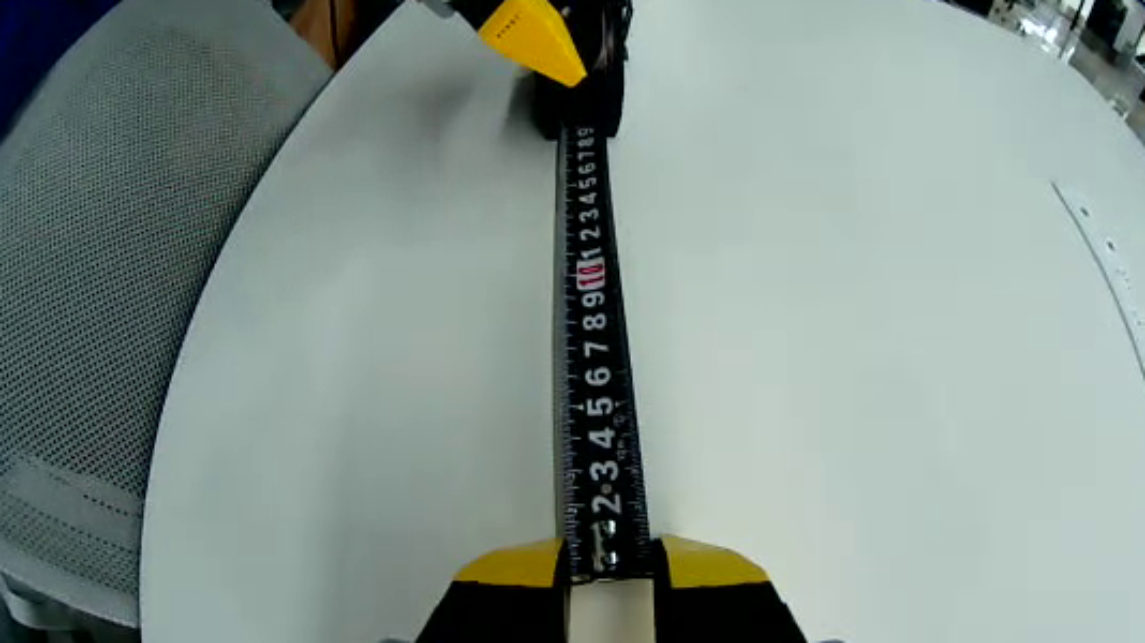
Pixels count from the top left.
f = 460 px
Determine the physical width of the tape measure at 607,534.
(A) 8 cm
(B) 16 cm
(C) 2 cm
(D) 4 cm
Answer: C
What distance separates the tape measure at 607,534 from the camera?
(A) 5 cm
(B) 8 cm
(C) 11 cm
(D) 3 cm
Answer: C
